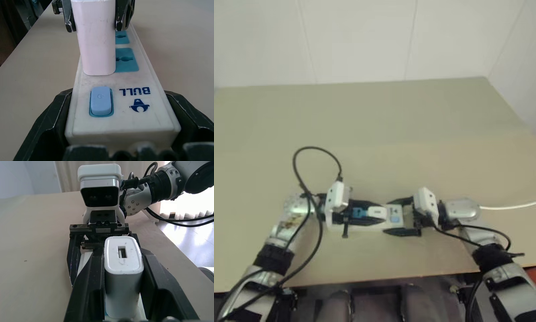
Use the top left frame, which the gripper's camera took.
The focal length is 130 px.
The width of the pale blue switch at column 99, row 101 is 0.012 meters.
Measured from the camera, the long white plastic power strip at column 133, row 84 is 0.085 meters away.
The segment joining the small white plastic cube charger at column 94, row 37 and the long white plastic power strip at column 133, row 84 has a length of 0.037 meters.
